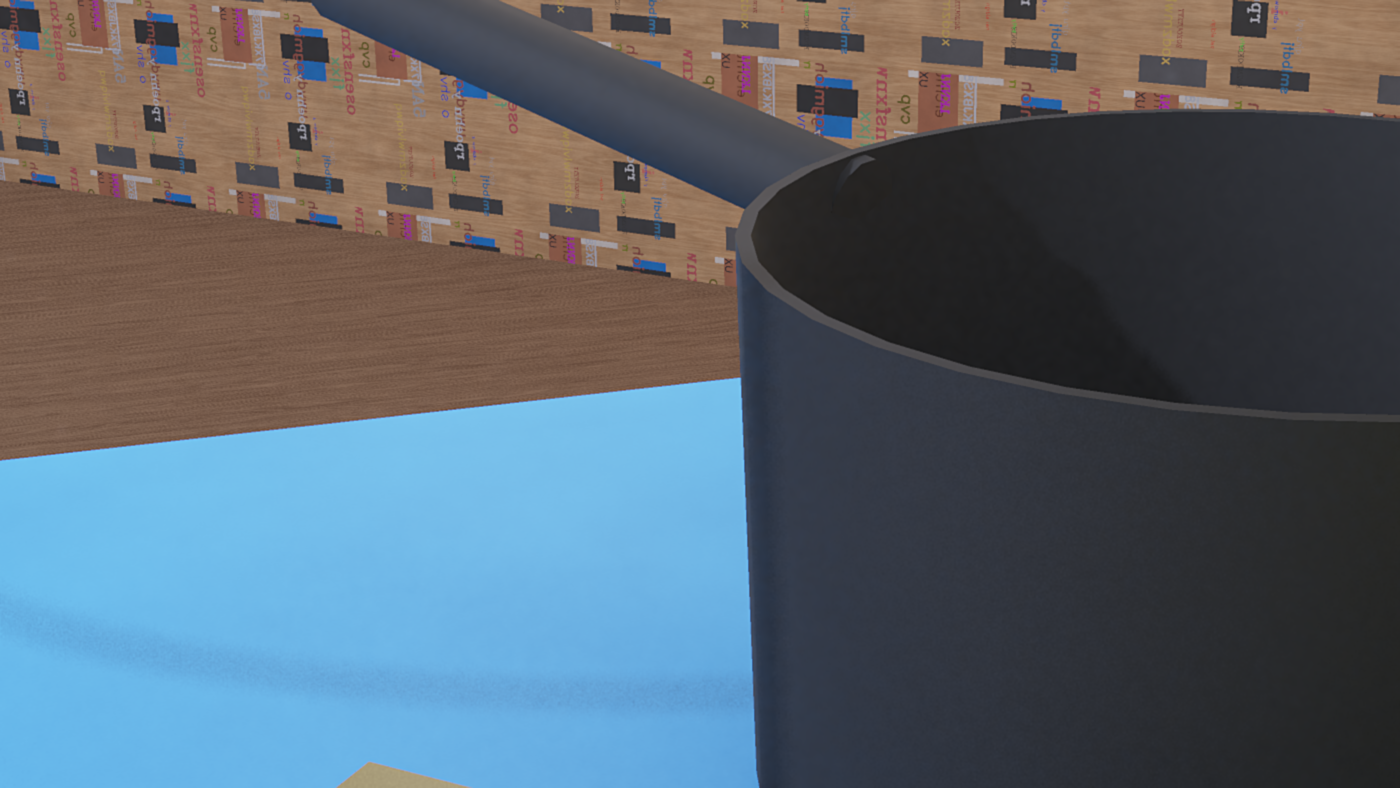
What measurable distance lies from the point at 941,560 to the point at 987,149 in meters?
0.163

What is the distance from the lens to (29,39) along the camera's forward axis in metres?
3.644

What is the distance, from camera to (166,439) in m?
2.628

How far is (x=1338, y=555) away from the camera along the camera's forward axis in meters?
0.333

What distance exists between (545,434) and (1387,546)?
1.128ft

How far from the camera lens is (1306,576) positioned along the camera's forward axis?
33.5 centimetres

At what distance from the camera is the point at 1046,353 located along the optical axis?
52.3 centimetres

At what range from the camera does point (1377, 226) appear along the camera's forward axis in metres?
0.505

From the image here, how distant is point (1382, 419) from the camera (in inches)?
12.82

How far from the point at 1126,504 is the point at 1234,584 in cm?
2.0

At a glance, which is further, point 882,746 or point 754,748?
point 754,748

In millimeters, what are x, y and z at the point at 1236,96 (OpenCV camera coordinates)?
(653, -362, 2714)

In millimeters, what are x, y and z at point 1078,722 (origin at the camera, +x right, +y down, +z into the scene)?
(61, 53, 357)

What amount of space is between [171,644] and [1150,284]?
0.799ft

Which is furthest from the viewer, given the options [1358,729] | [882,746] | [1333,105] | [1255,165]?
[1333,105]

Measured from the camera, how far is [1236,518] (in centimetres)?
33.4

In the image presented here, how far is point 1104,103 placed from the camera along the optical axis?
2.798m

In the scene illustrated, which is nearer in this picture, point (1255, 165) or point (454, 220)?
point (1255, 165)

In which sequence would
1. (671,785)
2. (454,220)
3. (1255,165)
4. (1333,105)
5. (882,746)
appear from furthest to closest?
(454,220), (1333,105), (1255,165), (671,785), (882,746)

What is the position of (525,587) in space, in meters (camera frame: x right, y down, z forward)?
(-0.043, 0.047, 0.546)

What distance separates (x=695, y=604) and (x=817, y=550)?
150 mm

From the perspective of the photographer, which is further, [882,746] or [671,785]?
[671,785]

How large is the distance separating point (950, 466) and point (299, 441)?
1.066 feet
